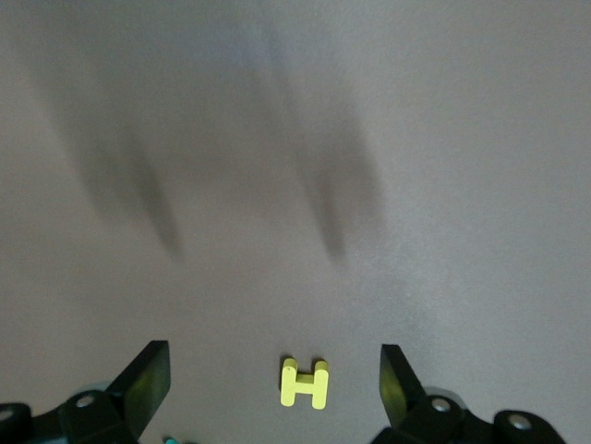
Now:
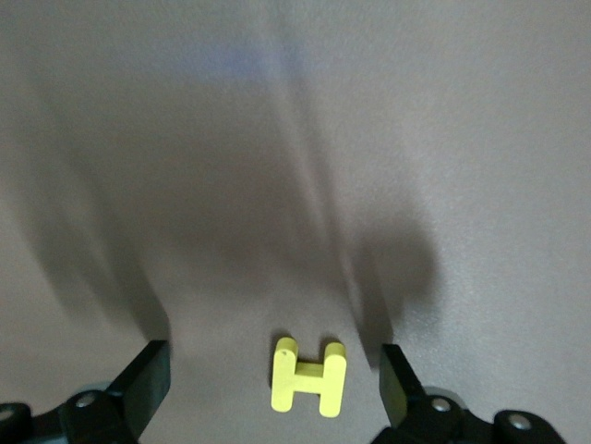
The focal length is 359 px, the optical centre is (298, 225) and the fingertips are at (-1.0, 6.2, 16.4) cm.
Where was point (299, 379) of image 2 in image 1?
[298, 385]
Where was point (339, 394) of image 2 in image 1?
[324, 394]
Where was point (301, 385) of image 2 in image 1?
[300, 389]
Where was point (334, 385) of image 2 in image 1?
[321, 388]
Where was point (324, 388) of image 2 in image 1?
[315, 391]
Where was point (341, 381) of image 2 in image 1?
[325, 386]
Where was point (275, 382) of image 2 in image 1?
[283, 387]
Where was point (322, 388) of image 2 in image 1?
[313, 391]
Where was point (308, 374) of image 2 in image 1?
[304, 381]
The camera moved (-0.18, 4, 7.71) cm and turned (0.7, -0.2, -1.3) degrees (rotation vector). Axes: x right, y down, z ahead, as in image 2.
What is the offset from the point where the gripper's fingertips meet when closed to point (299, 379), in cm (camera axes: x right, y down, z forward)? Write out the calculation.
Match in image 1: (298, 385)
Lens distortion: small
With the camera's turn undone = (298, 385) rotated by (-0.7, 0.2, 1.3) degrees = (296, 390)
Parallax in y = 390 - 379 = 11 px
Pixels from centre = 390 - 225 = 165 px
Depth = (focal length × move down - pixels from centre × move ahead) / parallax = (359 × 4 - 165 × 7.71) / 11 = (1436 - 1272.15) / 11 = 163.85 / 11 = 14.9 cm
Right of the camera = (x - centre x) × depth / focal length = (299 - 298) × 14.9 / 359 = 0.0 cm
Down from the camera = (y - centre y) × depth / focal length = (379 - 225) × 14.9 / 359 = 6.4 cm
Offset = (right, down, depth) - fingertips = (0.0, 6.4, 14.9) - (-1.0, 6.2, 16.4) = (1.0, 0.2, -1.5) cm
Between the fingers? yes
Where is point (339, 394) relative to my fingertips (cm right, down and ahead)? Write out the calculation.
Match in image 1: (324, 394)
Lens distortion: small
With the camera's turn undone = (324, 394) rotated by (-0.7, 0.2, 1.3) degrees = (322, 400)
Parallax in x = 322 - 339 = -17 px
Pixels from centre = 322 - 298 = 24 px
Depth = (focal length × move right - pixels from centre × move ahead) / parallax = (359 × (-0.18) - 24 × 7.71) / (-17) = (-64.62 - 185.04) / (-17) = -249.66 / (-17) = 14.7 cm
Right of the camera = (x - centre x) × depth / focal length = (339 - 298) × 14.7 / 359 = 1.7 cm
Down from the camera = (y - centre y) × depth / focal length = (394 - 225) × 14.7 / 359 = 6.9 cm
Offset = (right, down, depth) - fingertips = (1.7, 6.9, 14.7) - (-1.0, 6.2, 16.4) = (2.7, 0.7, -1.7) cm
Between the fingers? maybe
